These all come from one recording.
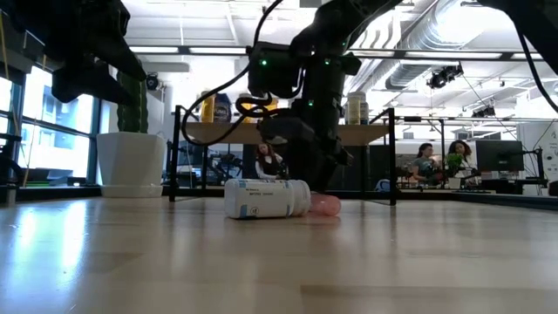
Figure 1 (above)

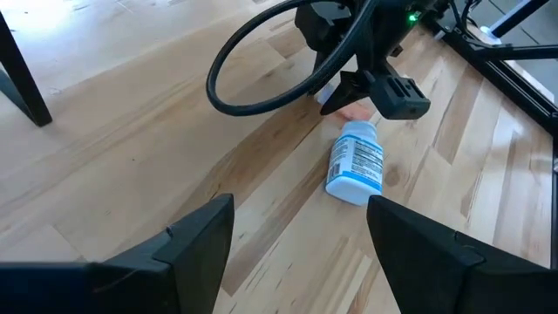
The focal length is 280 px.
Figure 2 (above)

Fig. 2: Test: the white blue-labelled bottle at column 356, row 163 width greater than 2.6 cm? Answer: yes
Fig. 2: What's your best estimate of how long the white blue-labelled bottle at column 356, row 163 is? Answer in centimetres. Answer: 9.0 cm
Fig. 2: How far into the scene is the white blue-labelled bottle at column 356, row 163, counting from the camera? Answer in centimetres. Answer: 27.5 cm
